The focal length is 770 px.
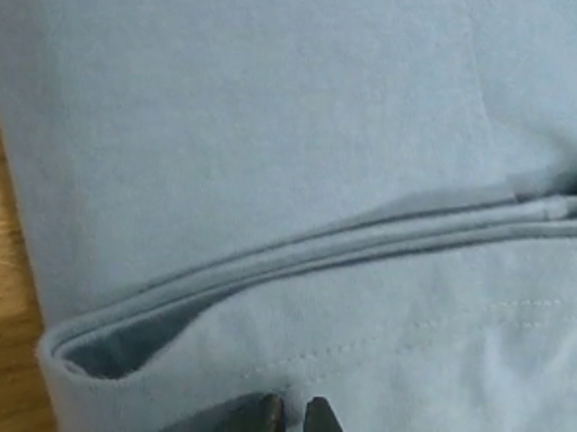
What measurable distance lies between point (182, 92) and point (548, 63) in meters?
0.088

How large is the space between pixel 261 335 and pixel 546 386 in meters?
0.084

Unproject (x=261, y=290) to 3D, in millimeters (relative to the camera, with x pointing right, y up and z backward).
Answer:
(-5, -14, -140)

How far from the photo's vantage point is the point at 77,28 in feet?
0.408

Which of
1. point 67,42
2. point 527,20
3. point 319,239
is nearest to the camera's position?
point 67,42

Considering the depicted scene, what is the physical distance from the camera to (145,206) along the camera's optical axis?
13.3 centimetres

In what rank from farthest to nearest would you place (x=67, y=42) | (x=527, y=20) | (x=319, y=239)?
1. (x=527, y=20)
2. (x=319, y=239)
3. (x=67, y=42)

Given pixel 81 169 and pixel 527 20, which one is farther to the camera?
pixel 527 20

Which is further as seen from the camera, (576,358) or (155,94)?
(576,358)

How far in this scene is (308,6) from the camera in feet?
0.466

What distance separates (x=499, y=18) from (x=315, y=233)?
0.062 m

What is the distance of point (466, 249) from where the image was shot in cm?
16.0

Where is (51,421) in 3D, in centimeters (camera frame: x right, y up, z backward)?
(-4.4, -3.8, -14.0)

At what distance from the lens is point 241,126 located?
14.0cm

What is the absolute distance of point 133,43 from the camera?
129 mm

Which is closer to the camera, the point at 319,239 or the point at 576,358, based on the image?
the point at 319,239

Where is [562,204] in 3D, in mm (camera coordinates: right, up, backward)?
(62, 3, -173)

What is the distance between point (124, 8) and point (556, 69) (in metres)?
0.100

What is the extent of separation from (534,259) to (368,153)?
4.7 centimetres

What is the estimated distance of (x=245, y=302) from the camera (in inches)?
5.47

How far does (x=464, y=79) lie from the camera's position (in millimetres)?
163

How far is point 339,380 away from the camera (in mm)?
153

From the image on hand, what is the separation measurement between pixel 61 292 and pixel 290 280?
41 mm
